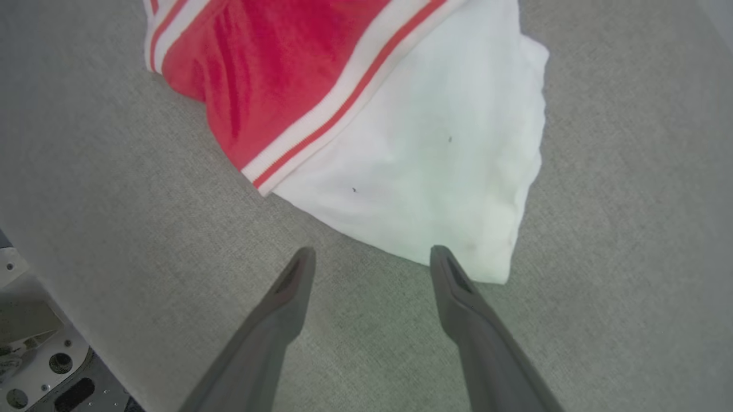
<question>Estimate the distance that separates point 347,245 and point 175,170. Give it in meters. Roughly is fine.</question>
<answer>I get 0.10 meters.</answer>
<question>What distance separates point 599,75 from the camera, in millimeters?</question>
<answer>Maybe 164 millimeters.</answer>
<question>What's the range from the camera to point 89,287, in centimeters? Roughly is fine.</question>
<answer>Its depth is about 14 centimeters.</answer>
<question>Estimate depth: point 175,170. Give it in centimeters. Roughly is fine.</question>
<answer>It's about 14 centimeters away.</answer>
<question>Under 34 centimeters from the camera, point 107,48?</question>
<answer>yes</answer>
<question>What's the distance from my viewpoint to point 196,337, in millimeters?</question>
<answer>Roughly 147 millimeters.</answer>
